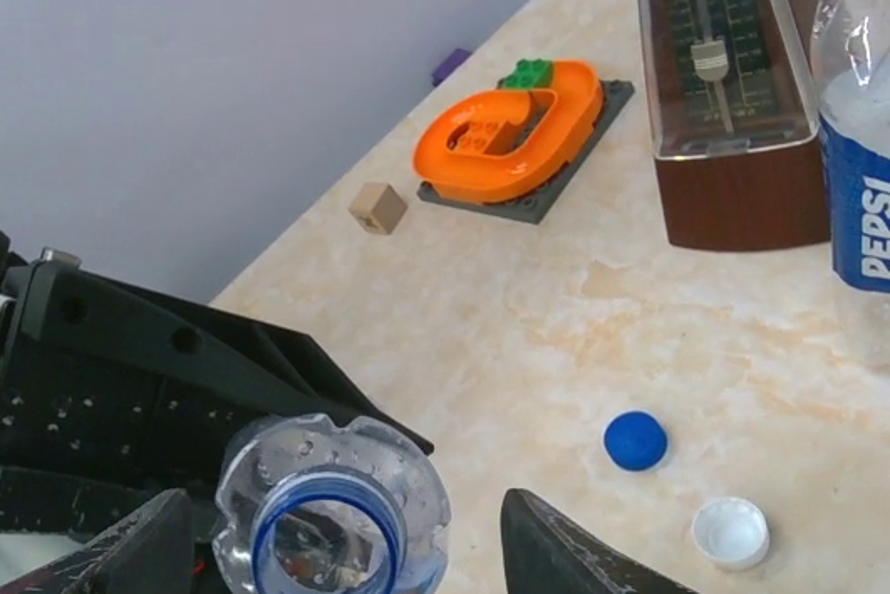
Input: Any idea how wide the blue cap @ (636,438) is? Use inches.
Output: Around 1.2 inches across.
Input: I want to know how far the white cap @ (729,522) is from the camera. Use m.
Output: Close to 0.330 metres.
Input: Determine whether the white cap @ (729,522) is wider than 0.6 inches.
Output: Yes.
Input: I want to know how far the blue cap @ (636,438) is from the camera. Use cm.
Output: I'd estimate 37.2 centimetres.
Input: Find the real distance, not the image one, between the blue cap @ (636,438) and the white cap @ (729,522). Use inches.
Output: About 2.5 inches.
